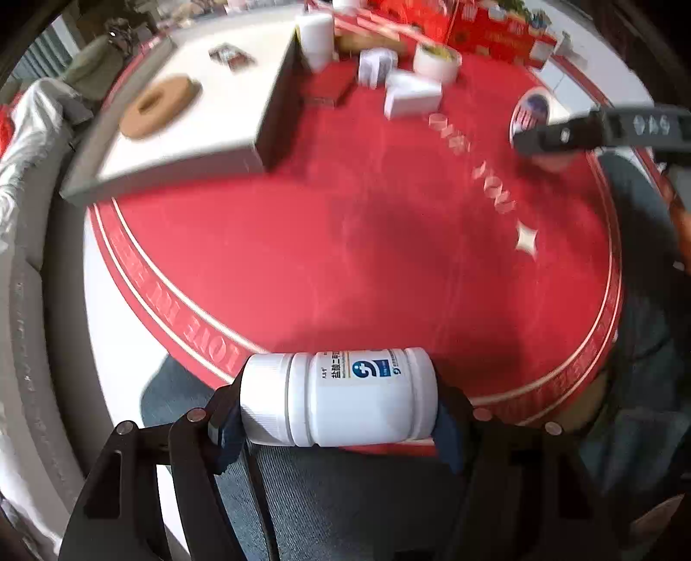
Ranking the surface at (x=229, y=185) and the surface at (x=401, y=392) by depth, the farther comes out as the surface at (x=229, y=185).
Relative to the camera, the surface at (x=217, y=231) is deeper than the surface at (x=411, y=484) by 1.4 inches.
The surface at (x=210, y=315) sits 6.5 inches from the camera.
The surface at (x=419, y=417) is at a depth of 3.2 inches.
